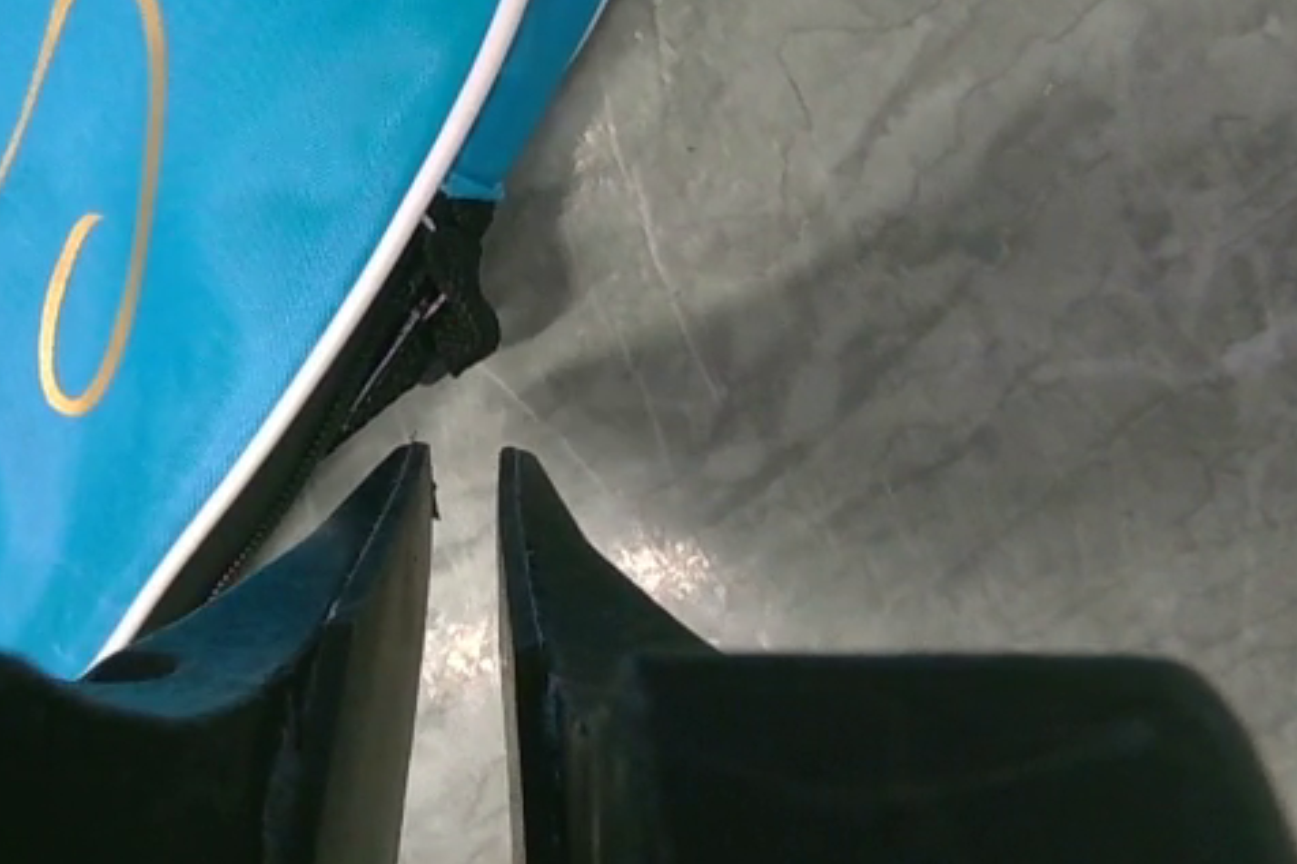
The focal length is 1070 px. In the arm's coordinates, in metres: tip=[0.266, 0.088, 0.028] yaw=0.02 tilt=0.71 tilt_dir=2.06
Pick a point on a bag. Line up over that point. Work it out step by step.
Bag: at (88, 58)
Spot straight below the gripper: (513, 429)
Offset right in the image ≈ -0.054 m
Offset up in the image ≈ 0.056 m
Image right, in the arm's axes = (cos(yaw), sin(yaw)) = (cos(0.02), sin(0.02)) = (1.000, 0.020)
Image up, in the arm's axes = (-sin(yaw), cos(yaw)) = (-0.020, 1.000)
Move = offset right × image right + offset up × image up = -0.054 × (1.000, 0.020) + 0.056 × (-0.020, 1.000) = (-0.055, 0.055) m
Goal = tip + move = (0.266, 0.088) + (-0.055, 0.055) = (0.211, 0.143) m
Distance to move = √((-0.055)² + 0.055²) = 0.078 m
Lined up to begin with (within 0.02 m)? 0.078 ≥ 0.02, so no
